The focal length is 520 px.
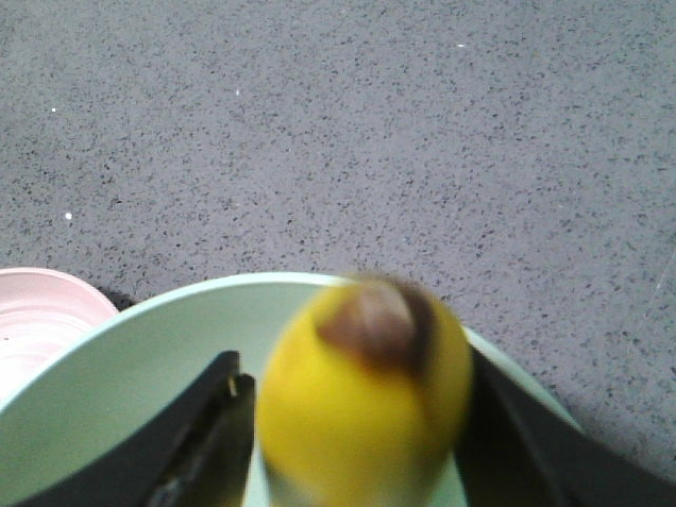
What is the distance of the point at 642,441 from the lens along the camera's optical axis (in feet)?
0.675

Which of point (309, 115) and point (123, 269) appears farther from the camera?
point (309, 115)

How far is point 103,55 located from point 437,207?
0.299 meters

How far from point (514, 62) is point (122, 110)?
0.266 m

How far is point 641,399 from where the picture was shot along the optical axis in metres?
0.213

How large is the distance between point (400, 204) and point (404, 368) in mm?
203

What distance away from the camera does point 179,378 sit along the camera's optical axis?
190 millimetres

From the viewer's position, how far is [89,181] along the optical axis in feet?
1.115

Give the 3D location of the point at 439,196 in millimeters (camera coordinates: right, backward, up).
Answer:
(55, -281, 31)

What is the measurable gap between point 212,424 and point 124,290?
0.223 m

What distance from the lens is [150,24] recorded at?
41.7 centimetres

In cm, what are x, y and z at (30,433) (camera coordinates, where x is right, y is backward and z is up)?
(-9.8, -16.8, -5.7)

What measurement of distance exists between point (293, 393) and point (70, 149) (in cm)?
33.8

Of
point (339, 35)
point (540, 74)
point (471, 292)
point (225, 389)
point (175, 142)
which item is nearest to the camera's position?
point (225, 389)

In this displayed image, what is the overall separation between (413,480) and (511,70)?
0.285 m

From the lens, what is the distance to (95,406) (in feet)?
0.588

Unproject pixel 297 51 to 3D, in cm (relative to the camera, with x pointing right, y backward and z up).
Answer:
(-2.9, -36.5, 14.2)

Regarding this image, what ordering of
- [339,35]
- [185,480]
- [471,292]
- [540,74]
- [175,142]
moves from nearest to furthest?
[185,480] → [471,292] → [540,74] → [175,142] → [339,35]

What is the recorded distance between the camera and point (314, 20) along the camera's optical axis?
379mm

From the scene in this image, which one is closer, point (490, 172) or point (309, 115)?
point (490, 172)

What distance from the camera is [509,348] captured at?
0.233 metres

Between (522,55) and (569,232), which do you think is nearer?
(569,232)

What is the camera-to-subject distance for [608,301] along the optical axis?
0.235 meters
